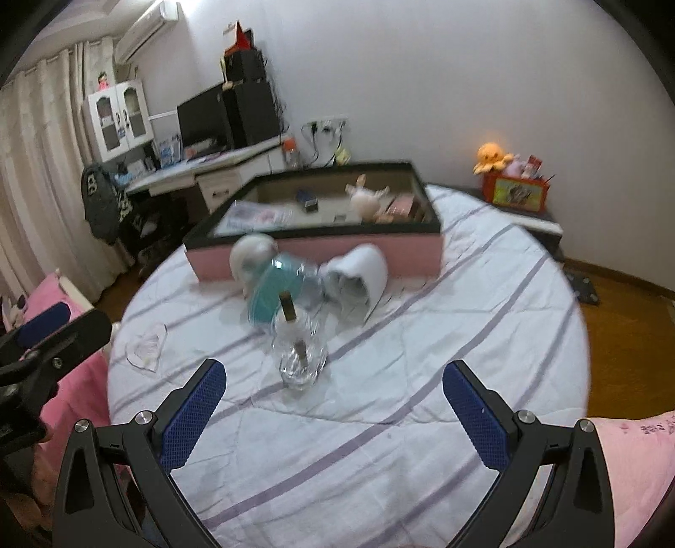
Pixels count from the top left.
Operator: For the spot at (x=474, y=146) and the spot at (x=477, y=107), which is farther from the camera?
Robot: The spot at (x=474, y=146) is deeper.
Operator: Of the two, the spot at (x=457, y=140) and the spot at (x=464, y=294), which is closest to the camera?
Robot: The spot at (x=464, y=294), it seems.
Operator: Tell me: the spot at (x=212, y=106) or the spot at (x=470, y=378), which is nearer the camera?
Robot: The closer one is the spot at (x=470, y=378).
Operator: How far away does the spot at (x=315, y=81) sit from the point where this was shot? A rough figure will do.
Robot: Estimated at 43in.
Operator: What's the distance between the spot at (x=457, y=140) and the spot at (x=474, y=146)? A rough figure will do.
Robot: Around 4in, point to point.
